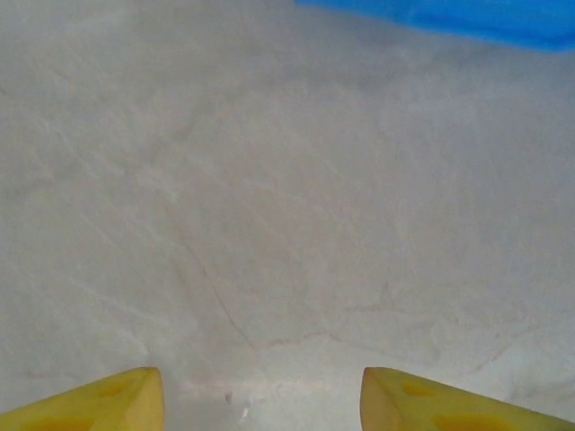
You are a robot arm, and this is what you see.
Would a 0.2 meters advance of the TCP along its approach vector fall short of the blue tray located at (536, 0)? No
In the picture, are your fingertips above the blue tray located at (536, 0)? No.
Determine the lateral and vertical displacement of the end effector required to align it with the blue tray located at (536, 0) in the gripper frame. Move the gripper 3.6 inches to the right and 3.0 inches up.
